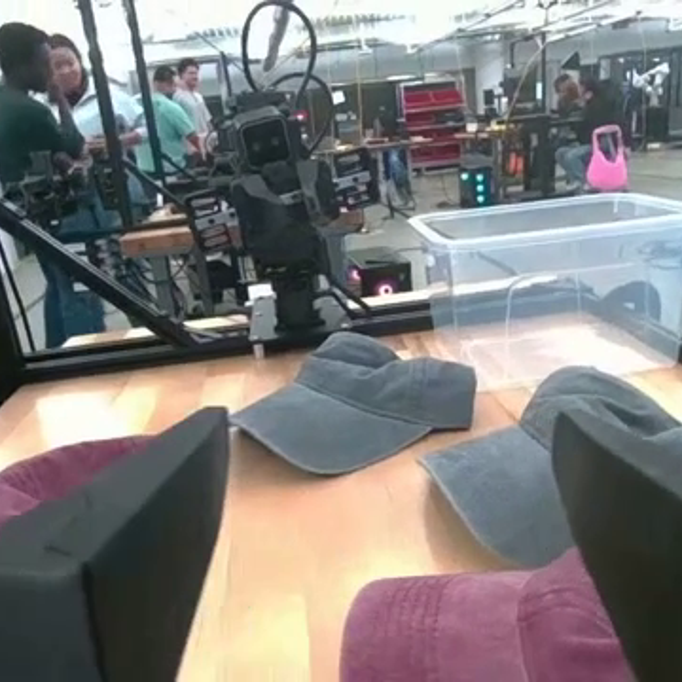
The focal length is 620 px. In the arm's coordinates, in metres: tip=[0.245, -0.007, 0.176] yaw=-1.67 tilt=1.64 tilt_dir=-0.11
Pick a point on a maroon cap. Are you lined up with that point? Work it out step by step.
Maroon cap: at (491, 626)
Going straight down, the gripper lands: below the image
Gap right in the image ≈ 0.039 m
Gap up in the image ≈ 0.116 m
Image right, in the arm's axes = (cos(yaw), sin(yaw)) = (cos(-1.67), sin(-1.67)) = (-0.099, -0.995)
Image up, in the arm's axes = (-sin(yaw), cos(yaw)) = (0.995, -0.099)
Move = gap right · image right + gap up · image up = 0.039 · (-0.099, -0.995) + 0.116 · (0.995, -0.099) = (0.112, -0.050) m
Goal = tip + move = (0.245, -0.007) + (0.112, -0.050) = (0.357, -0.057) m
Length of the move = √(0.112² + (-0.050)²) = 0.123 m
Lined up (within 0.02 m)? 0.123 ≥ 0.02, so no
